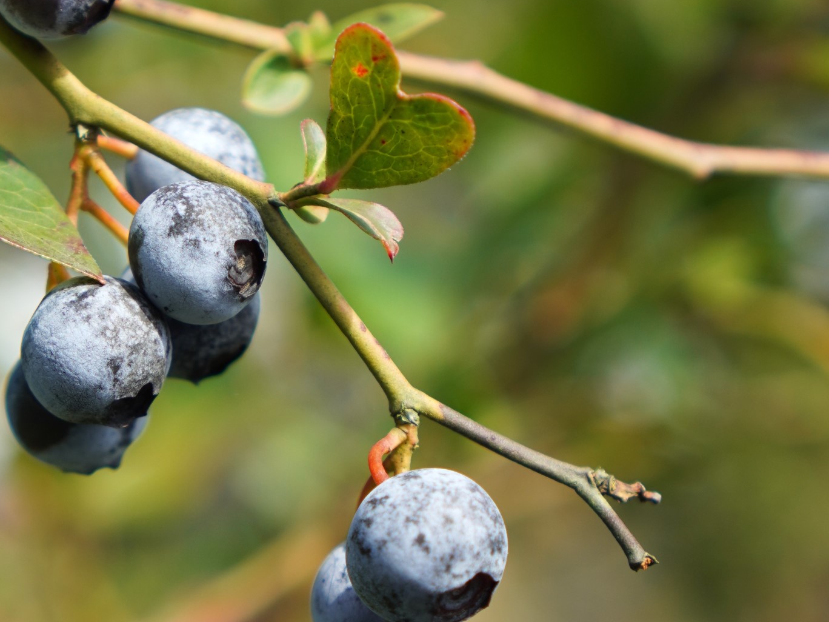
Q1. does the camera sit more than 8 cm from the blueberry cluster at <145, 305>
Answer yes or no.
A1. yes

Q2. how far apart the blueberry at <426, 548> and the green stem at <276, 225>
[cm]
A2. 3.2

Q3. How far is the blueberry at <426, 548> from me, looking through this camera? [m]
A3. 0.142

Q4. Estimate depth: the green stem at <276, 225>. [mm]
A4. 147

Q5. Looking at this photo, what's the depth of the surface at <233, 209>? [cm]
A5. 14.9

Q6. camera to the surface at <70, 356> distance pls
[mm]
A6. 151

